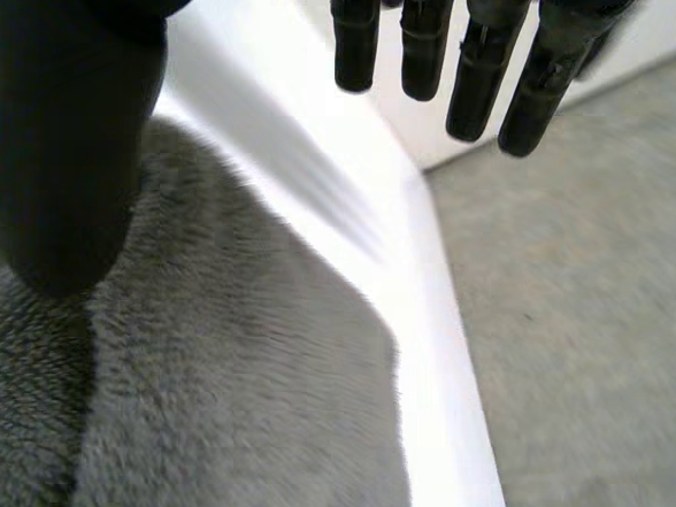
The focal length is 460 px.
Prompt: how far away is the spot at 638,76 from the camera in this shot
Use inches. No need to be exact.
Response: 30 in

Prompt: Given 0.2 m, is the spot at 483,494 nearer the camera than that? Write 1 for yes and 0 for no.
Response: 0

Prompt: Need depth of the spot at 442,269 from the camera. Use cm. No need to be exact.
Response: 74 cm

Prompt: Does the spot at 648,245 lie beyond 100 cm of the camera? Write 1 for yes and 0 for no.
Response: 0

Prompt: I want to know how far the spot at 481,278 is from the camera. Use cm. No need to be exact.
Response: 75 cm

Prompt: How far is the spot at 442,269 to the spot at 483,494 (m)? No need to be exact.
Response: 0.33 m

